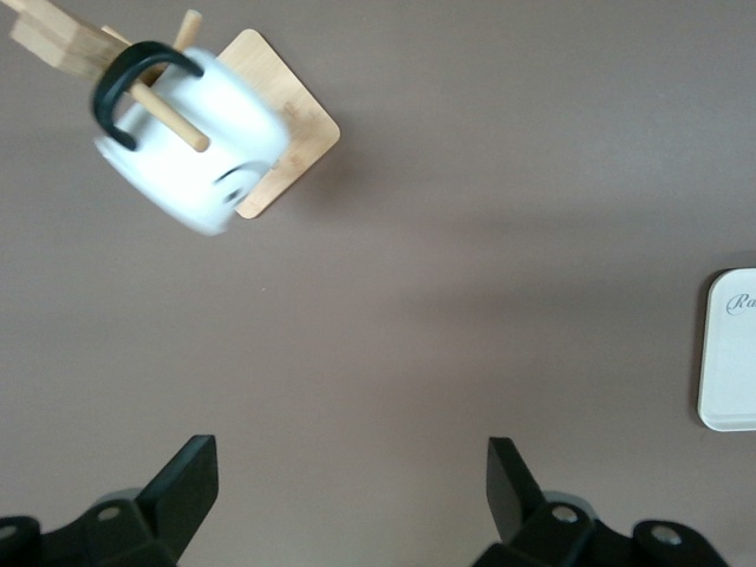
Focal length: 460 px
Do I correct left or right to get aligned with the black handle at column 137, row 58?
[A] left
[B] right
[A]
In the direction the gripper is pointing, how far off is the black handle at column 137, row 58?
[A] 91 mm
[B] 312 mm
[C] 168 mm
[A]
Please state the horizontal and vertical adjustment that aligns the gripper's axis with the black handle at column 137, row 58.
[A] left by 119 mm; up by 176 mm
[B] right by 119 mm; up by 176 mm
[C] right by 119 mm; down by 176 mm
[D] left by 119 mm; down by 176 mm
[A]
